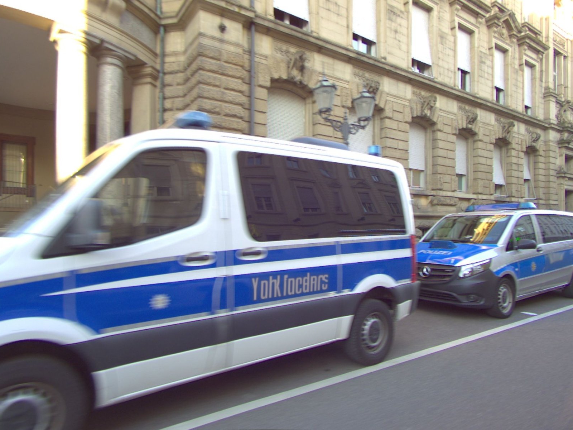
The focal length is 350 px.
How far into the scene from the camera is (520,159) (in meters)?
22.5

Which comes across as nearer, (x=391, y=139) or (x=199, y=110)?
(x=199, y=110)

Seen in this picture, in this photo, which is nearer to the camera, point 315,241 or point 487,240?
point 315,241

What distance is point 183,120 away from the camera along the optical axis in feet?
9.48

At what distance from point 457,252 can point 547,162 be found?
2158cm

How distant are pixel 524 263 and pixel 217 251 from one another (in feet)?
20.6

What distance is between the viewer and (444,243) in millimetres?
6678

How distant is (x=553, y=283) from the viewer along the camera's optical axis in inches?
298

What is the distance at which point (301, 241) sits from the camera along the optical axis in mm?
3383

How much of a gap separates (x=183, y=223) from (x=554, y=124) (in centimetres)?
2743

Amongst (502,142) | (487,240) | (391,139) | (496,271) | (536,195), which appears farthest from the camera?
(536,195)

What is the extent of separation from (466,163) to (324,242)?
17.6 meters

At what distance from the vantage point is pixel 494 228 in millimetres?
6362

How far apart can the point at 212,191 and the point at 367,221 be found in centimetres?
212

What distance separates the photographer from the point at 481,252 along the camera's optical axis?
20.3 ft

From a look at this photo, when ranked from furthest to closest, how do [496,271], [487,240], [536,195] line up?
[536,195] > [487,240] > [496,271]

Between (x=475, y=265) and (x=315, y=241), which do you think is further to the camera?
(x=475, y=265)

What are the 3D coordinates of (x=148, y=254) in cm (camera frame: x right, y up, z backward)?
(-100, -28, -249)

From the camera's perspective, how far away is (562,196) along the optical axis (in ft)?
82.7

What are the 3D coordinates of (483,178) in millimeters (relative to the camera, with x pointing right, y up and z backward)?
(10095, 1810, -18718)

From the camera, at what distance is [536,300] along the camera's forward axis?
7223mm

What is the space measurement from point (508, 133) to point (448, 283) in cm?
1780

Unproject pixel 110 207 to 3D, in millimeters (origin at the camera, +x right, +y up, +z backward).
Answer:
(-1282, 53, -2501)
